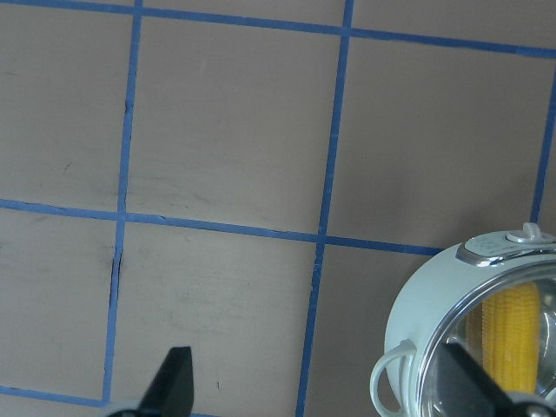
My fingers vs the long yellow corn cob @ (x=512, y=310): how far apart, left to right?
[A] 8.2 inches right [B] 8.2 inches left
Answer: A
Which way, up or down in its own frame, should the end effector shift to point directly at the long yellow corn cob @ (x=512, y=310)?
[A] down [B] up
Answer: A
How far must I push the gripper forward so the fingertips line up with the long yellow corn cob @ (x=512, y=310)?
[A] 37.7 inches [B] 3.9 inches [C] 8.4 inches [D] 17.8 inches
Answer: C
